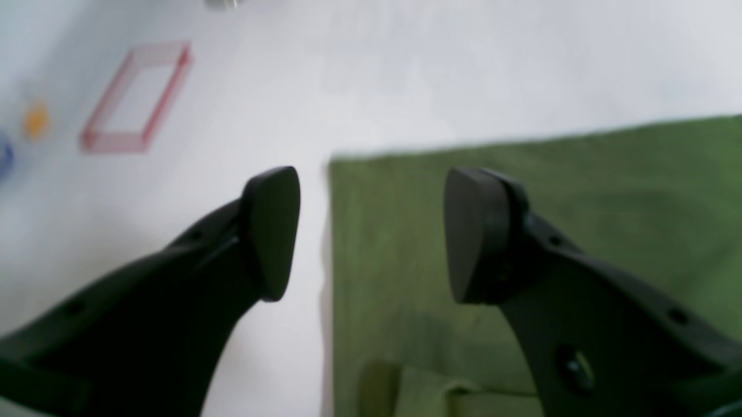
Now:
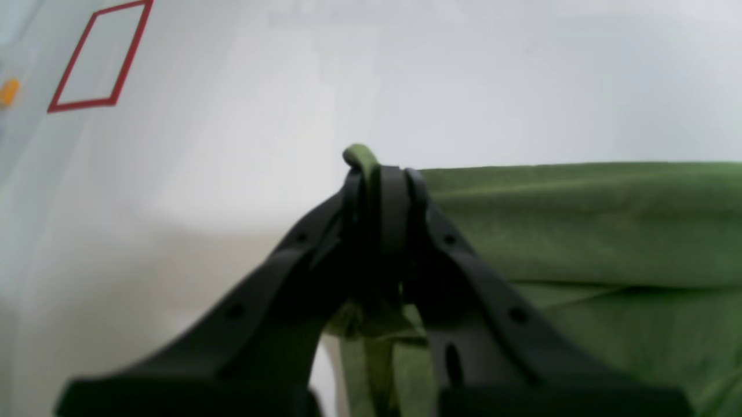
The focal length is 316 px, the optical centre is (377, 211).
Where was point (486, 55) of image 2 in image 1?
[495, 126]
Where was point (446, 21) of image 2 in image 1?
[458, 90]
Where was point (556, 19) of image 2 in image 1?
[567, 94]
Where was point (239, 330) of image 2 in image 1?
on the gripper
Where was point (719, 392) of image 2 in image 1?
out of view
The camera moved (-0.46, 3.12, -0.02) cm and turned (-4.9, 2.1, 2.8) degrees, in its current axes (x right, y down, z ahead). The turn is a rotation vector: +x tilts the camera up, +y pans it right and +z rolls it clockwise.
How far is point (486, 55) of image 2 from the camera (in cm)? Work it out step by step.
Match in image 1: (495, 126)
Lens distortion: small
With the camera's turn undone = (495, 126) rotated by (4.9, -2.1, -2.8) degrees = (480, 92)
Disparity in y = 92 - 55 = 37 px
Pixels from centre = 92 - 211 = -119 px
Depth = (focal length * move down - pixels from centre * move ahead) / disparity = (316 * 3.12 - (-119) * (-0.02)) / 37 = (985.92 - 2.38) / 37 = 983.54 / 37 = 26.6 cm
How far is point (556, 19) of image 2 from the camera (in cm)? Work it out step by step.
Match in image 1: (567, 94)
Lens distortion: small
With the camera's turn undone = (567, 94) rotated by (4.9, -2.1, -2.8) degrees = (552, 56)
Disparity in y = 56 - 19 = 37 px
Pixels from centre = 56 - 211 = -155 px
Depth = (focal length * move down - pixels from centre * move ahead) / disparity = (316 * 3.12 - (-155) * (-0.02)) / 37 = (985.92 - 3.1) / 37 = 982.82 / 37 = 26.6 cm
